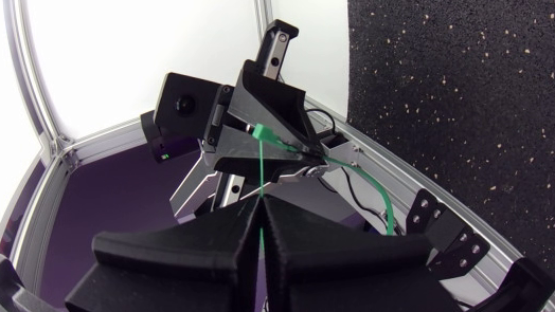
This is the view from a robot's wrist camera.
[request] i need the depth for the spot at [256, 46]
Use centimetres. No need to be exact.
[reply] 72
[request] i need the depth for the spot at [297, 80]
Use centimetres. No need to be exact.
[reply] 66
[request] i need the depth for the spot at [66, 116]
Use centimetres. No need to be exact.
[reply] 53
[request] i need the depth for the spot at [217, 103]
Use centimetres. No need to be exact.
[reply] 17
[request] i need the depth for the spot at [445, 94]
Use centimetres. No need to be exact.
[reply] 26
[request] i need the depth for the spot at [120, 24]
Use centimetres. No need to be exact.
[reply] 49
